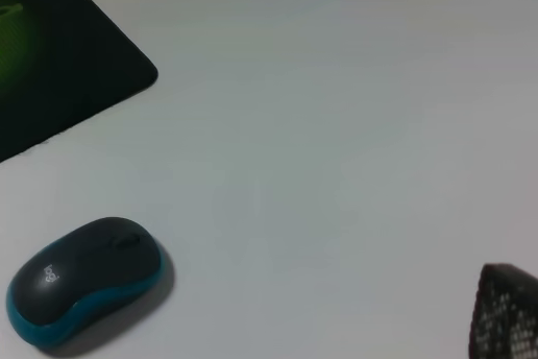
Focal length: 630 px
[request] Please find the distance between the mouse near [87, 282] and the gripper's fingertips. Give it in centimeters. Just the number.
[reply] 26.4
